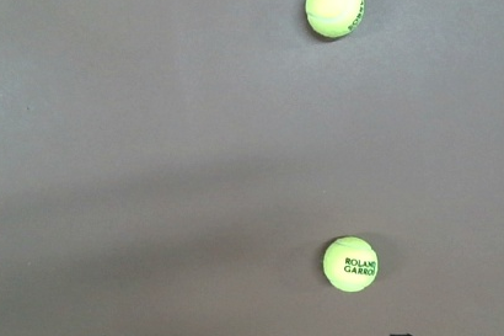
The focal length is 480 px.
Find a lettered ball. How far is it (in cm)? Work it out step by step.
Position in the image: (349, 264)
Edge pixels: (322, 264), (378, 264)
Span in pixels = 378 - 322 = 56 px
True span ≈ 6.8 cm
Distance from the camera = focal length · true span / span in pixels = 480 · 6.8 / 56 = 58.3 cm
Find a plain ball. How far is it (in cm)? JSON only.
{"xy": [334, 5], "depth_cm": 52.6}
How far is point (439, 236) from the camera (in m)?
0.63
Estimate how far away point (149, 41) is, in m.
0.59
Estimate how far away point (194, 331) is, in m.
0.66
